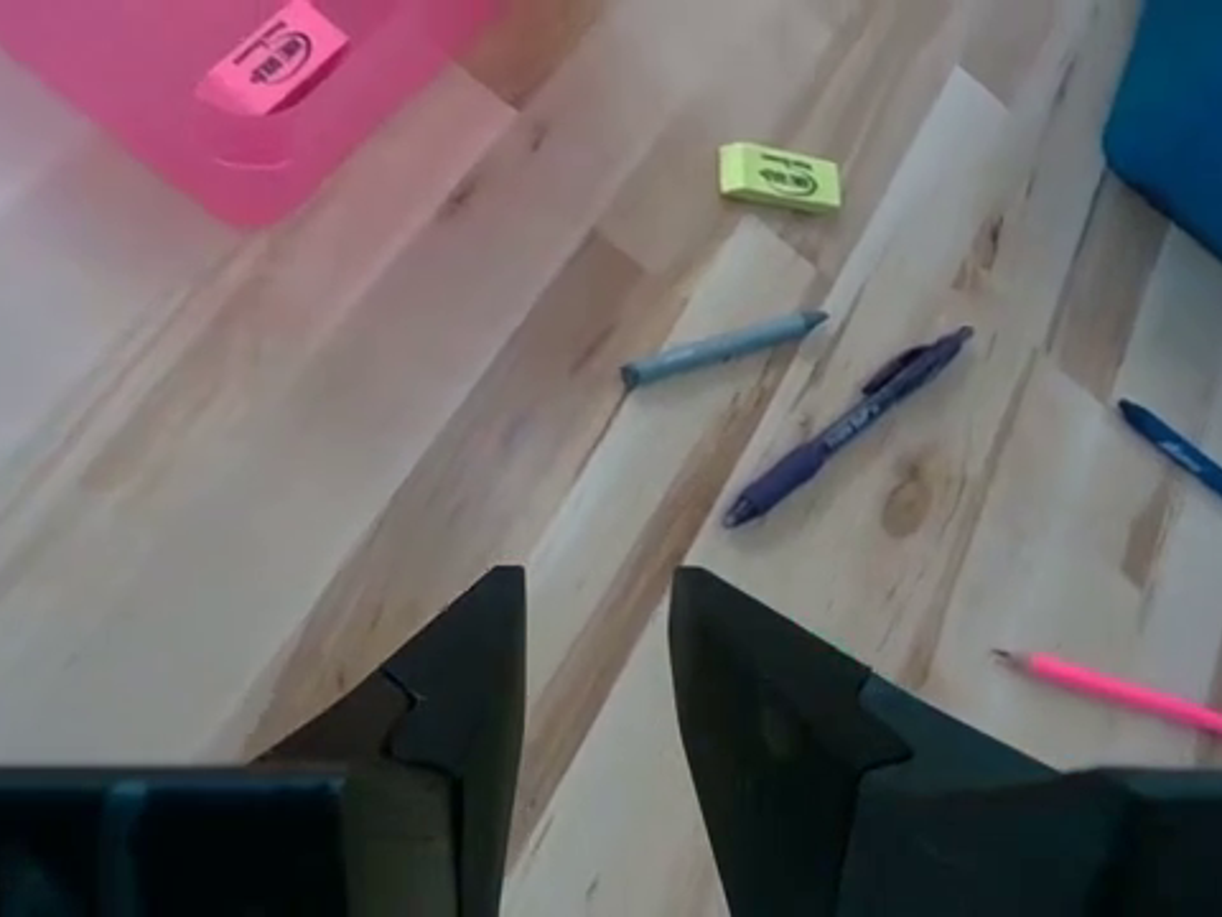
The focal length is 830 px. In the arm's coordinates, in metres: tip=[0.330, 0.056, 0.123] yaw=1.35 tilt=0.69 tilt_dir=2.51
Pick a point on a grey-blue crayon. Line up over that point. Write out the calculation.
Grey-blue crayon: at (787, 329)
Spot straight below the gripper: (423, 658)
Gap right in the picture ≈ 0.130 m
Gap up in the picture ≈ 0.118 m
Picture right, in the arm's axes = (cos(yaw), sin(yaw)) = (cos(1.35), sin(1.35)) = (0.219, 0.976)
Picture up, in the arm's axes = (-sin(yaw), cos(yaw)) = (-0.976, 0.219)
Move = gap right × picture right + gap up × picture up = 0.130 × (0.219, 0.976) + 0.118 × (-0.976, 0.219) = (-0.087, 0.153) m
New position = tip + move = (0.330, 0.056) + (-0.087, 0.153) = (0.243, 0.209) m
Distance to move = √((-0.087)² + 0.153²) = 0.176 m
Already lined up (within 0.02 m)? 0.176 ≥ 0.02, so no
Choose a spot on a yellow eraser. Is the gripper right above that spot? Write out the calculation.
Yellow eraser: at (770, 177)
Spot straight below the gripper: (423, 658)
Gap right in the picture ≈ 0.126 m
Gap up in the picture ≈ 0.181 m
Picture right, in the arm's axes = (cos(yaw), sin(yaw)) = (cos(1.35), sin(1.35)) = (0.219, 0.976)
Picture up, in the arm's axes = (-sin(yaw), cos(yaw)) = (-0.976, 0.219)
Move = gap right × picture right + gap up × picture up = 0.126 × (0.219, 0.976) + 0.181 × (-0.976, 0.219) = (-0.149, 0.163) m
New position = tip + move = (0.330, 0.056) + (-0.149, 0.163) = (0.181, 0.219) m
Distance to move = √((-0.149)² + 0.163²) = 0.221 m
Lined up (within 0.02 m)? 0.221 ≥ 0.02, so no
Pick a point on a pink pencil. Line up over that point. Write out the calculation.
Pink pencil: at (1052, 671)
Spot straight below the gripper: (423, 658)
Gap right in the picture ≈ 0.235 m
Gap up in the picture ≈ -0.004 m
Picture right, in the arm's axes = (cos(yaw), sin(yaw)) = (cos(1.35), sin(1.35)) = (0.219, 0.976)
Picture up, in the arm's axes = (-sin(yaw), cos(yaw)) = (-0.976, 0.219)
Move = gap right × picture right + gap up × picture up = 0.235 × (0.219, 0.976) + (-0.004) × (-0.976, 0.219) = (0.055, 0.228) m
New position = tip + move = (0.330, 0.056) + (0.055, 0.228) = (0.385, 0.284) m
Distance to move = √(0.055² + 0.228²) = 0.235 m
Already lined up (within 0.02 m)? 0.235 ≥ 0.02, so no
